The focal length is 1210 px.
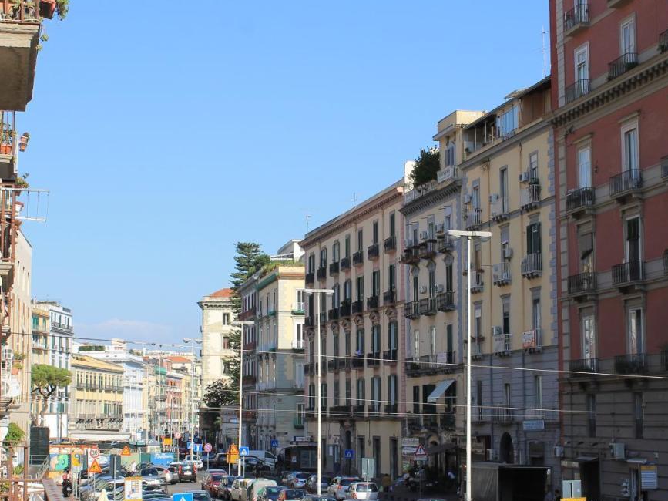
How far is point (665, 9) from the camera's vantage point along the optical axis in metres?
46.4

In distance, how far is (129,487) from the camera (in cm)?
4109

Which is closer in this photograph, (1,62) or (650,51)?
(1,62)

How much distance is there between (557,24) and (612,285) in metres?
13.7

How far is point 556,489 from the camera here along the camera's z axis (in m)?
53.4

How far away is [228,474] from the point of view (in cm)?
7914

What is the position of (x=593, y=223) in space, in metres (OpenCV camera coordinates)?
(10.91, -1.12, 50.96)

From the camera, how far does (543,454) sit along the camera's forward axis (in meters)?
55.6

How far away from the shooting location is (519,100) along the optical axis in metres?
60.0

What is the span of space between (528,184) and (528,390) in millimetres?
9724

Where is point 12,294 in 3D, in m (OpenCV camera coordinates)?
(-13.95, 1.92, 52.63)

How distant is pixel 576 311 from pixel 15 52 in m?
41.9

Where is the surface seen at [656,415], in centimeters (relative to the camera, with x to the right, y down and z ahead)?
(1215, 619, 4559)

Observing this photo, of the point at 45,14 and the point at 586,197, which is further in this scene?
the point at 586,197

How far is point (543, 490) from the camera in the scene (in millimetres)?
44974

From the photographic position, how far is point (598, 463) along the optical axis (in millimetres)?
50759

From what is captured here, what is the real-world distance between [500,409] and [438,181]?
1575 cm

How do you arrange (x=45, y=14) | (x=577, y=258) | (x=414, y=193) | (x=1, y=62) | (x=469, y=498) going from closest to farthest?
(x=1, y=62) < (x=45, y=14) < (x=469, y=498) < (x=577, y=258) < (x=414, y=193)

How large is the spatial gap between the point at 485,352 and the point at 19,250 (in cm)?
2408

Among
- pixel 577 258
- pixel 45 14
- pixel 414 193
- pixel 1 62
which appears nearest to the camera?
pixel 1 62

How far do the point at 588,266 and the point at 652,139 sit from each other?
7.13 metres

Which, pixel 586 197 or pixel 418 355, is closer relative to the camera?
pixel 586 197

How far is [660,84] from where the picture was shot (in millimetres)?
46247
